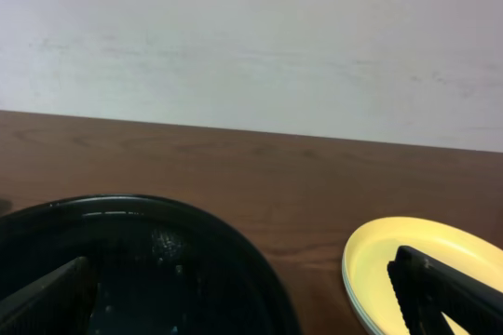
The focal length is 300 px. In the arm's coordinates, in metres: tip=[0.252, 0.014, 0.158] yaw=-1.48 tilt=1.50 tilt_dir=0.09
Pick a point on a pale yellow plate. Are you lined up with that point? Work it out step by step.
Pale yellow plate: at (462, 250)
Where the gripper would land if lowered vertically: below the image
Offset right in the image ~ 0.259 m
Offset up in the image ~ 0.181 m
Image right, in the arm's axes = (cos(yaw), sin(yaw)) = (cos(-1.48), sin(-1.48)) = (0.091, -0.996)
Image up, in the arm's axes = (-sin(yaw), cos(yaw)) = (0.996, 0.091)
Move = offset right * image right + offset up * image up = 0.259 * (0.091, -0.996) + 0.181 * (0.996, 0.091) = (0.204, -0.241) m
Goal = tip + move = (0.252, 0.014) + (0.204, -0.241) = (0.456, -0.227) m
Distance to move = sqrt(0.204**2 + (-0.241)**2) = 0.316 m
Lined up (within 0.02 m)? 0.316 >= 0.02, so no
